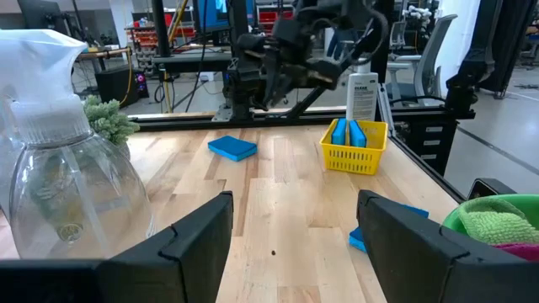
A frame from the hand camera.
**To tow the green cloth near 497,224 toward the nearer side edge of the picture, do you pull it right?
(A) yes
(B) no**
A

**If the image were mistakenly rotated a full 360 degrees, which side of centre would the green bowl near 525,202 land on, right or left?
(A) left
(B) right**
B

